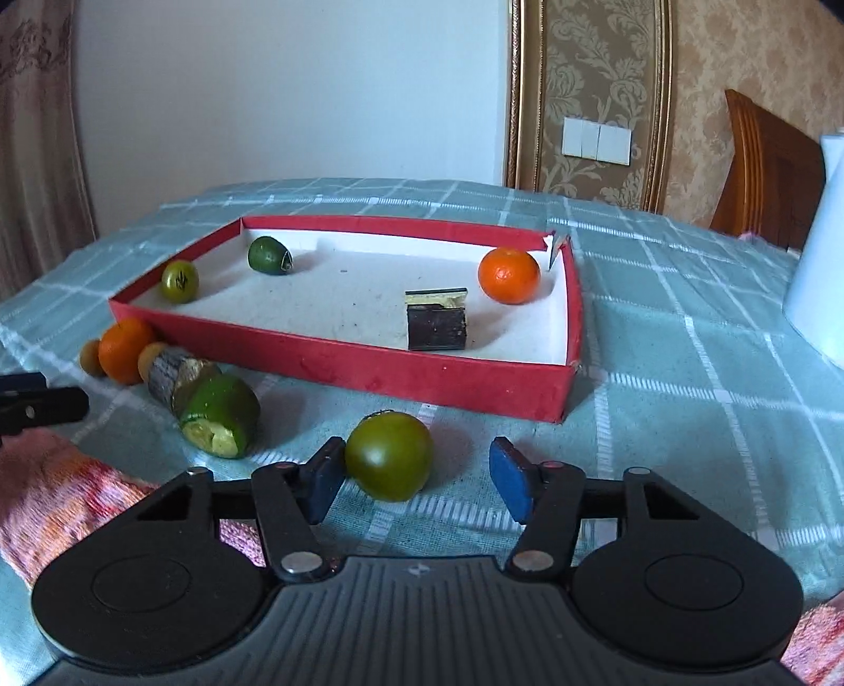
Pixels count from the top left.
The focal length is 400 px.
Operator: For a 6 cm opening, is the loose green fruit narrow enough?
Robot: Yep.
Operator: Find the real distance, not the image one, between the red tray located at (422, 378) and the checked tablecloth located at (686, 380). Give it in centimetres. Digits only.
Robot: 17.0
Operator: Camera distance of the loose green fruit in centimetres? Digits only.
Robot: 13.9
